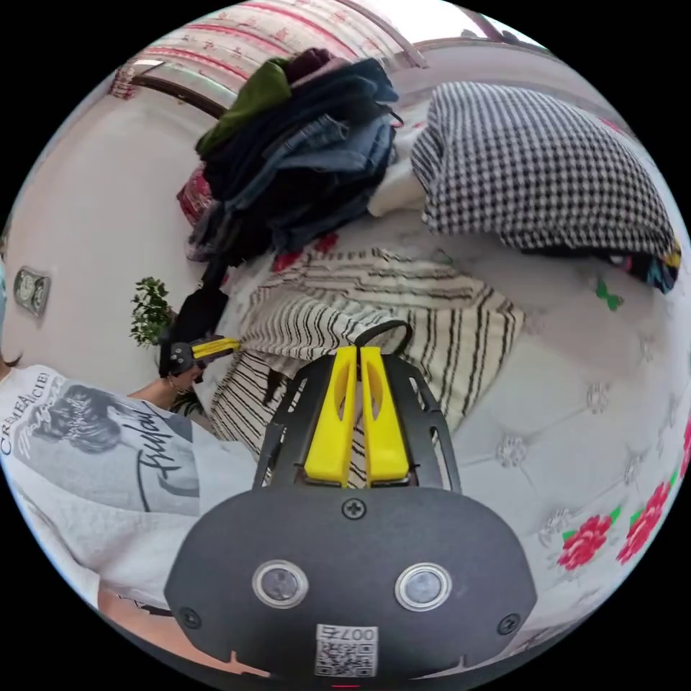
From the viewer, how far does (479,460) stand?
0.523 ft

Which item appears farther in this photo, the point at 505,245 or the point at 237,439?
the point at 237,439

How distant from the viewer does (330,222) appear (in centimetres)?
39.4

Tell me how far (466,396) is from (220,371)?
646 millimetres

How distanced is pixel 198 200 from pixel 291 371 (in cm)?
127.0

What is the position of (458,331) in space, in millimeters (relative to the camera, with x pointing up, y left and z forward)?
(25, -126, 211)

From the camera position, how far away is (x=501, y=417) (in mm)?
160

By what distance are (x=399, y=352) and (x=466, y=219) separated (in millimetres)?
170

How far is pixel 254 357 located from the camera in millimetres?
447

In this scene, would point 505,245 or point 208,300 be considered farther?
point 208,300

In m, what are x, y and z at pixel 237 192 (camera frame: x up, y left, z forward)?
(0.297, 0.207, 0.269)

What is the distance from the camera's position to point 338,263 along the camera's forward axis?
372 mm

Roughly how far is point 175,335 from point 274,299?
559 mm

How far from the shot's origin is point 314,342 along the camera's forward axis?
0.328 meters

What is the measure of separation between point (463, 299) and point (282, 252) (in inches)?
18.33

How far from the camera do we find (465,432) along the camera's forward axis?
177 millimetres

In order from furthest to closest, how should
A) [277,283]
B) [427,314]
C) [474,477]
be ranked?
[277,283], [427,314], [474,477]

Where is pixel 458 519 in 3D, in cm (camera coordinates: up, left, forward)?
(-4.5, -3.0, 3.8)

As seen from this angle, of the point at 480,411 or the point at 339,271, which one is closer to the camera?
the point at 480,411

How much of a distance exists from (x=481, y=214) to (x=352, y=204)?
27.9 cm

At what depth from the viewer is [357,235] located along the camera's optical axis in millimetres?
366

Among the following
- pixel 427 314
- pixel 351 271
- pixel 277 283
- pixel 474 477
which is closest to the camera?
pixel 474 477

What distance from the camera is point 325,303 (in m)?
0.348
